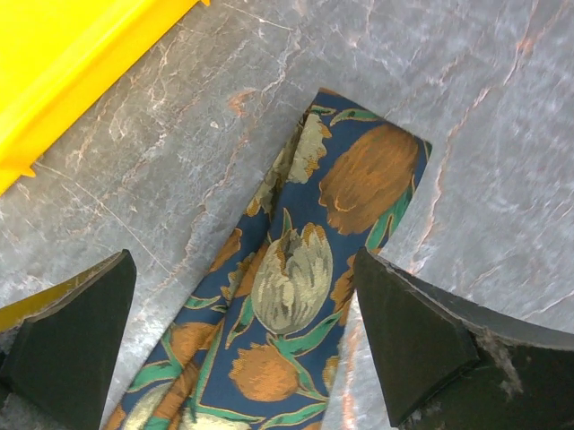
depth of the spot at pixel column 290, row 104 (centimeters) = 24.2
the spot at pixel column 397, row 129 z distance from camera (centimeters) = 21.0
the spot at pixel column 434, row 125 depth (centimeters) = 24.8
lens-to-spot at pixel column 177, row 271 distance (centimeters) = 23.4
distance the spot at pixel column 177, row 271 to the spot at pixel column 426, row 30 (centimeters) = 21.6
how much farther the spot at pixel column 426, row 30 is than the spot at pixel column 468, row 346 (centimeters) = 17.3
